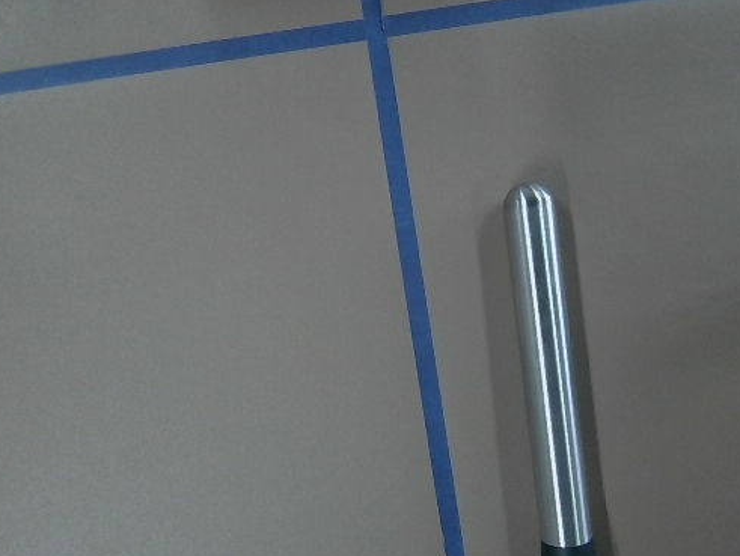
Q: distance between point (x=647, y=39) and point (x=3, y=407) in inches?
Answer:
About 14.2 inches
Taking depth into account, what's the distance between point (x=389, y=342) and point (x=621, y=329) in inches?
Answer:
About 4.6 inches
Camera distance of point (x=443, y=148) in inches?
Answer:
About 13.4 inches
the depth at point (x=389, y=342) in inches?
Answer:
About 13.6 inches
Range to point (x=647, y=39) in inches?
Answer:
About 13.4 inches
Estimate, in the real 3D scene, the distance from point (x=484, y=285) to point (x=296, y=395). (in inches)
Answer:
About 4.2 inches
Point (x=484, y=285) — depth in inches?
Answer:
About 13.5 inches
